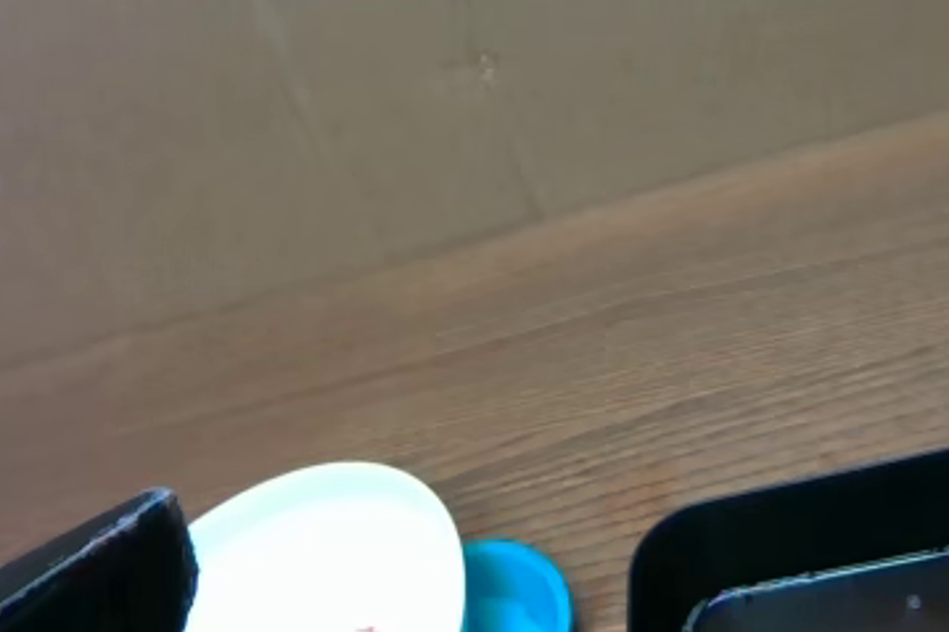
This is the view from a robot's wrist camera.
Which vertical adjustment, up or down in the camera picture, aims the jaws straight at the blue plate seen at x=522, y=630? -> down
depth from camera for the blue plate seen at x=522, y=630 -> 31.5 cm
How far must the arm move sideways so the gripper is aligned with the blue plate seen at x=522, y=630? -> left: 2.9 cm
